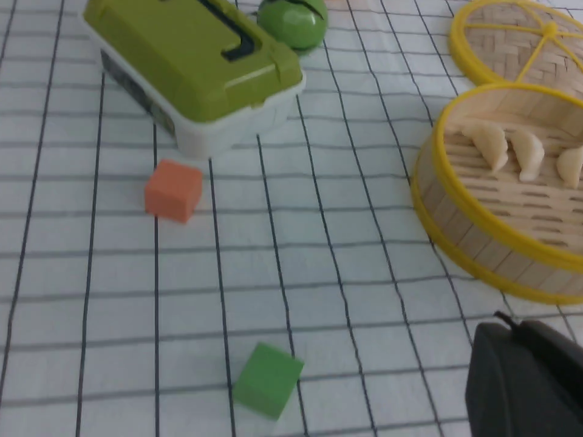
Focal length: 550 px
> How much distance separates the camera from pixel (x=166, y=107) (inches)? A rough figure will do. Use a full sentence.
In camera coordinates, pixel (x=166, y=107) has a depth of 19 inches.
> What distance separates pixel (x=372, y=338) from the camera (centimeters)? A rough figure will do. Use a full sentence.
Looking through the camera, pixel (x=372, y=338) is about 43 centimeters away.
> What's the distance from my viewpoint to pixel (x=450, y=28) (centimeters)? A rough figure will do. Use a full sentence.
Looking through the camera, pixel (x=450, y=28) is about 67 centimeters away.
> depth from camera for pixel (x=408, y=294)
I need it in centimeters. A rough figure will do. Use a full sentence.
Measured from the camera, pixel (x=408, y=294) is 46 centimeters away.
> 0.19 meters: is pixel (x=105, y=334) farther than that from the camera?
yes
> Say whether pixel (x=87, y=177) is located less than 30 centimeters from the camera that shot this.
no
